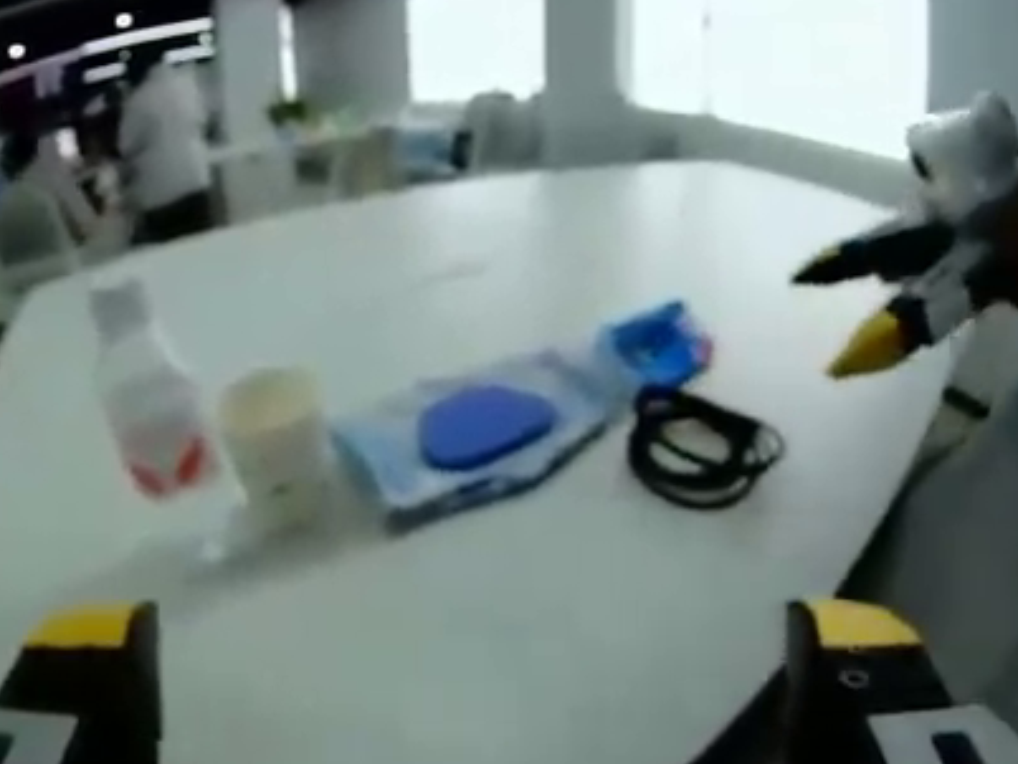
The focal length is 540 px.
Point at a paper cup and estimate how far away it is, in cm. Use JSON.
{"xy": [272, 423], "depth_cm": 29.6}
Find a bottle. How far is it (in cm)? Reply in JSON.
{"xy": [148, 385], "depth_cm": 23.8}
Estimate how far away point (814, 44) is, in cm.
169.4
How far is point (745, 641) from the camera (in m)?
0.236
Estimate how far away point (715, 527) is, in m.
0.311
